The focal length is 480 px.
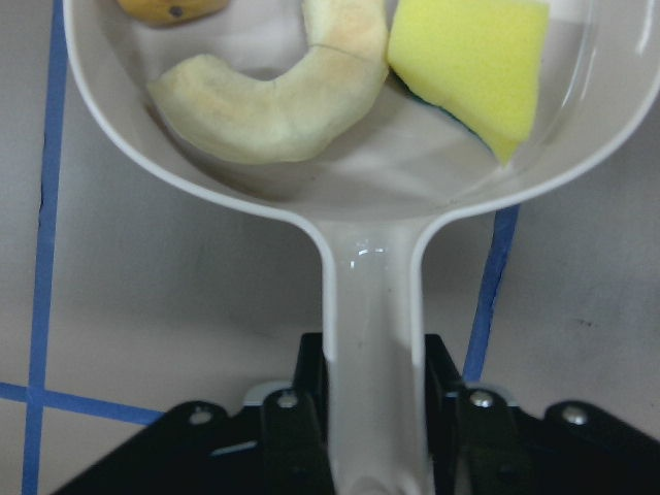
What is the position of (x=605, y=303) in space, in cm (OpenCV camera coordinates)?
(14.1, 3.0, 25.4)

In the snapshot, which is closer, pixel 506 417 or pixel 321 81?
pixel 506 417

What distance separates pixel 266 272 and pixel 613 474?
19.4 centimetres

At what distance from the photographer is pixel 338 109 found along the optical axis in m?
0.19

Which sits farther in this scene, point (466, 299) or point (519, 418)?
point (466, 299)

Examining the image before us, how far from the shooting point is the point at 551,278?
25.4cm

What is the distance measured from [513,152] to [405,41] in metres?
0.06

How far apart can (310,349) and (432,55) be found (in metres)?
0.12

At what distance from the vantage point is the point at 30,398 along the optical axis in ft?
0.90

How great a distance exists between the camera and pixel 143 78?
0.647 feet

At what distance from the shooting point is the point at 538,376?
260mm

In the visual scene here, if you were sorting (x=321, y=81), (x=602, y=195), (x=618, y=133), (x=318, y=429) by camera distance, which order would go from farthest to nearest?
(x=602, y=195) → (x=321, y=81) → (x=618, y=133) → (x=318, y=429)

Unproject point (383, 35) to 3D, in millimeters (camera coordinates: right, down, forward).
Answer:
(18, -84, 192)

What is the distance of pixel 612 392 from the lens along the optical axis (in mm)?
259

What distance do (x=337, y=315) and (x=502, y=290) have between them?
14.5 cm

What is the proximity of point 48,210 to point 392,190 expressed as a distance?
0.619 ft

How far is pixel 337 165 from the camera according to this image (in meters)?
0.21

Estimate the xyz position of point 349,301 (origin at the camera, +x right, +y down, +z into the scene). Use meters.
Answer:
(0.003, 0.016, 0.141)

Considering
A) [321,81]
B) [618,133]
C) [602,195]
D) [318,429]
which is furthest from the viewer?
[602,195]

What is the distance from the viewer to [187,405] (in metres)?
0.10

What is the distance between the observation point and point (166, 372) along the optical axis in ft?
0.88

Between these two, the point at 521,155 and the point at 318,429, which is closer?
the point at 318,429

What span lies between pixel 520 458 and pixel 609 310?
0.651 ft
